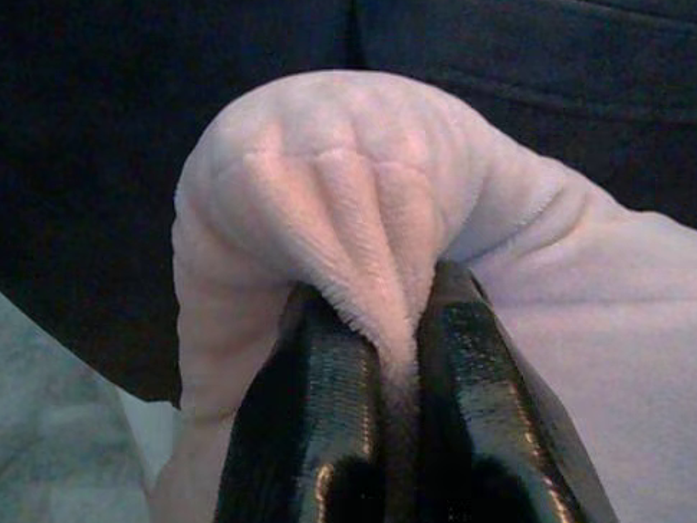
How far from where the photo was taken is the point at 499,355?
0.213 feet

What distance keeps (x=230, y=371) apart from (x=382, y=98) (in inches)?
2.41

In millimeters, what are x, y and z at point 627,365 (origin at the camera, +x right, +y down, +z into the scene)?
(49, 18, 105)

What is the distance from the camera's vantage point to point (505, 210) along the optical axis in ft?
0.366

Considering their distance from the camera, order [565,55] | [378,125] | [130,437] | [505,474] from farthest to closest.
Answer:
[130,437]
[565,55]
[378,125]
[505,474]

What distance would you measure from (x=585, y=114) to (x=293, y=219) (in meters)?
0.227

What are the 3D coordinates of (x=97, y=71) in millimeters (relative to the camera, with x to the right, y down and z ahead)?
(-105, -79, 238)

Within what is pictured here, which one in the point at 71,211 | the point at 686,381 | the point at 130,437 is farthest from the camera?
the point at 130,437

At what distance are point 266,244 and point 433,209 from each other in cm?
2.3

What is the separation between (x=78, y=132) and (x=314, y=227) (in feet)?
0.756

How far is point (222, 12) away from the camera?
22.1cm

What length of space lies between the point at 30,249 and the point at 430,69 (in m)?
0.234

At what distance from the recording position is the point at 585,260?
115 millimetres

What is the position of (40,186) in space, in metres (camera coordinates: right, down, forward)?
(-0.152, -0.037, 0.285)

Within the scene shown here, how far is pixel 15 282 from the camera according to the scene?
13.53 inches

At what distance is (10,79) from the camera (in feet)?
0.782

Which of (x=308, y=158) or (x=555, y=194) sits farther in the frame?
(x=555, y=194)

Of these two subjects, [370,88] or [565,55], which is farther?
[565,55]

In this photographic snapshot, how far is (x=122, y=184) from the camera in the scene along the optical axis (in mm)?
286

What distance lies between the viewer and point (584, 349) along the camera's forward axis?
0.353 feet

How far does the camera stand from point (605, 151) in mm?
273

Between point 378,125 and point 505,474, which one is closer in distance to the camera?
point 505,474

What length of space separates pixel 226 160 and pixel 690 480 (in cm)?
8.7
